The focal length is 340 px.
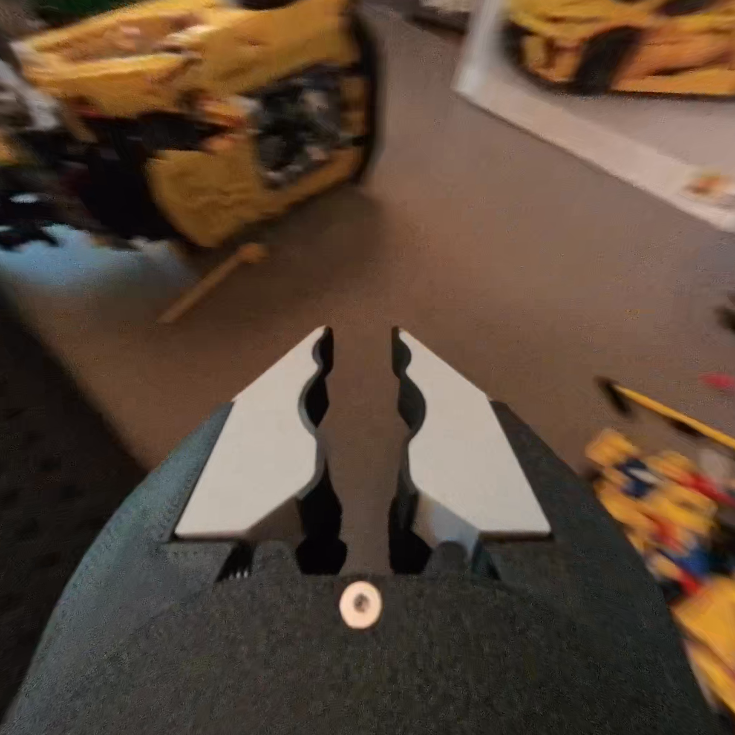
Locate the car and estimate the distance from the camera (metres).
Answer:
(206, 105), 0.189 metres

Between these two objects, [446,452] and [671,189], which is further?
[671,189]

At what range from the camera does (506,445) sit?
8.1 centimetres

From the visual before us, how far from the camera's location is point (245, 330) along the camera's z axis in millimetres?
244

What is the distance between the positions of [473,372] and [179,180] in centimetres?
21.2

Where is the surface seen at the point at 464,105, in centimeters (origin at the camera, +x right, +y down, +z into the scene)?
(9.6, -26.1, 34.2)

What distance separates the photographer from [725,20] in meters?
0.222

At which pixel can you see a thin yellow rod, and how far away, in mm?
[210, 282], 257 mm

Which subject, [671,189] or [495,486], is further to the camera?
[671,189]

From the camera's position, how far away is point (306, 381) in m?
0.102

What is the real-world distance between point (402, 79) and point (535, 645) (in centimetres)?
46.0

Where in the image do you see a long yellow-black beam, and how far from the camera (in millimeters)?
(690,423), 209 millimeters

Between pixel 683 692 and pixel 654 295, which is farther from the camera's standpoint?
pixel 654 295

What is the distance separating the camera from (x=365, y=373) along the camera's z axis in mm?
230

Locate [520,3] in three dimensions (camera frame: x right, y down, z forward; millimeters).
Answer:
(122, -291, 276)

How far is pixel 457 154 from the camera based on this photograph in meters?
0.314

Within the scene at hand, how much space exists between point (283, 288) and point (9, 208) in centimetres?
15.9

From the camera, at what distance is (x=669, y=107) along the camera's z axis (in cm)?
26.0

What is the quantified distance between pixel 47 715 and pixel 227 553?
0.084ft

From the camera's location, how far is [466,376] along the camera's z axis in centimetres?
22.8
